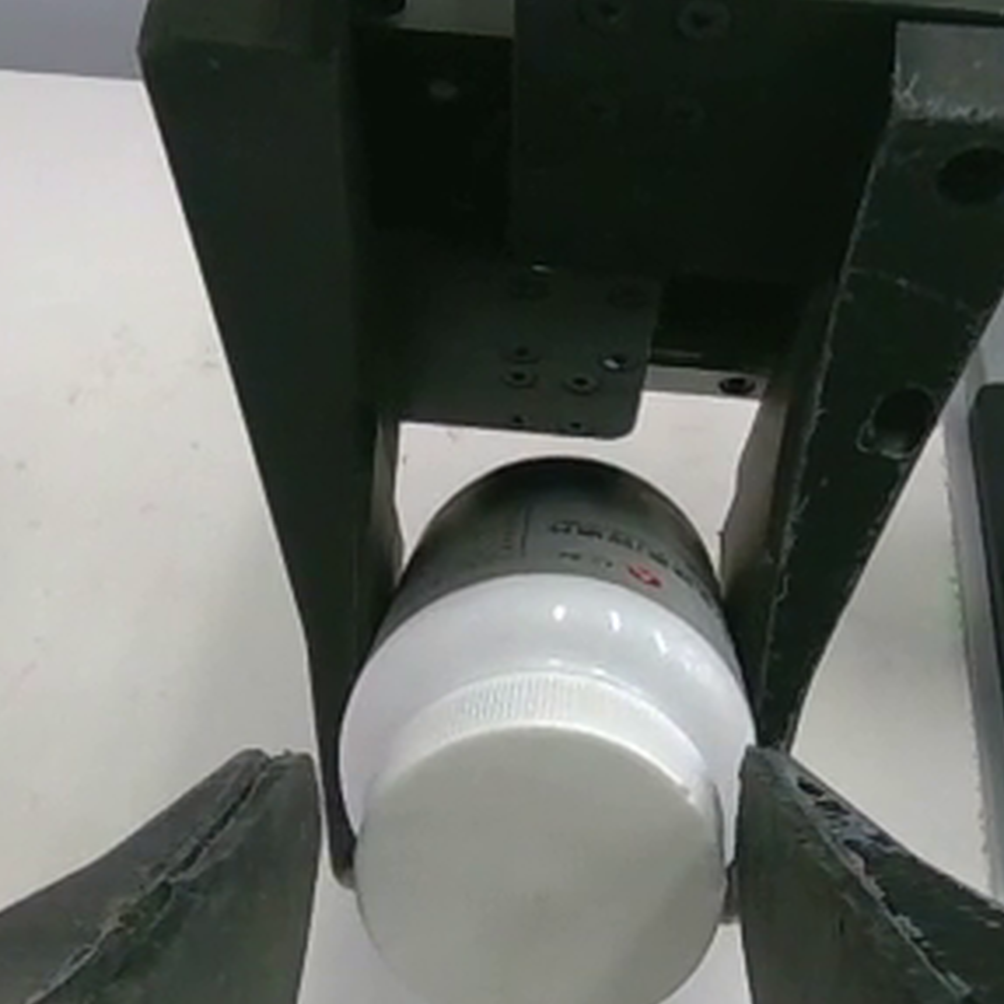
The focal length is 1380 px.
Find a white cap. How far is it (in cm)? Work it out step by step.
Location: (536, 858)
Opposite edges: (358, 855), (722, 855)
Apparent size = 722 - 358 = 364 px
Actual size ≈ 3.8 cm
Depth = focal length · actual size / apparent size = 1380 · 3.8 / 364 = 14.4 cm
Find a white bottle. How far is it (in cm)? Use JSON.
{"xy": [543, 736], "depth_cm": 13.6}
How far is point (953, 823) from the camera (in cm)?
37.6
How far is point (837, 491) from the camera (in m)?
0.173
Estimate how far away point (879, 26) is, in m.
0.144
